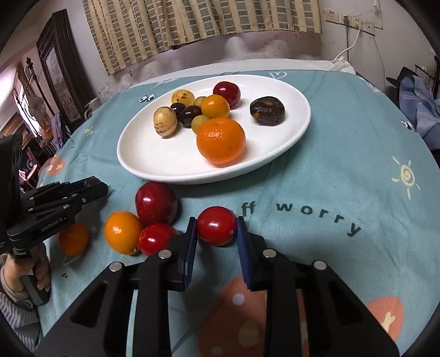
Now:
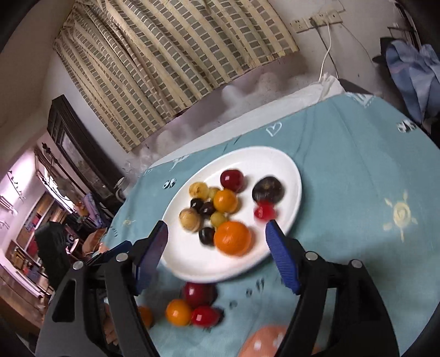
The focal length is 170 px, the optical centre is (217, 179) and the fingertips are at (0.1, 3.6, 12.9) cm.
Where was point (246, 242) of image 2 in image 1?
[239, 147]
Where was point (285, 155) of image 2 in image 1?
[294, 87]
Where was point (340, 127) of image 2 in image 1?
[349, 92]
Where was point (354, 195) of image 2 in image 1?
[362, 140]
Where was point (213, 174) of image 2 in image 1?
[204, 89]
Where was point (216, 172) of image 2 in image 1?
[207, 88]
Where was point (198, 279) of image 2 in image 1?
[161, 178]
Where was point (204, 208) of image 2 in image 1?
[187, 111]
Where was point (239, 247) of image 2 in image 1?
[228, 150]
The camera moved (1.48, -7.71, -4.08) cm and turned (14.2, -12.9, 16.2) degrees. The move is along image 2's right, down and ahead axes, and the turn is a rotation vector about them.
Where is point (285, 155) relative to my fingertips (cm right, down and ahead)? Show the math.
Match in image 1: (294, 87)
Lens distortion: too large to triangulate
Depth ≈ 24.4 cm
Right of the camera ≈ 10.5 cm
Down from the camera ≈ -3.7 cm
From the fingertips = (right, down, depth) − fingertips = (10.5, -3.7, 24.4) − (0.1, 3.6, 12.9) = (10.4, -7.3, 11.5) cm
Would the fingertips close on that exact spot? no
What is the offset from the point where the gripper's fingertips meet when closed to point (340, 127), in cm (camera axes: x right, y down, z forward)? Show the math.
Match in image 1: (349, 92)
Lens distortion: too large to triangulate
Depth ≈ 22.3 cm
Right of the camera ≈ 20.8 cm
Down from the camera ≈ -8.9 cm
From the fingertips = (right, down, depth) − fingertips = (20.8, -8.9, 22.3) − (0.1, 3.6, 12.9) = (20.7, -12.5, 9.4) cm
Would the fingertips close on that exact spot? no
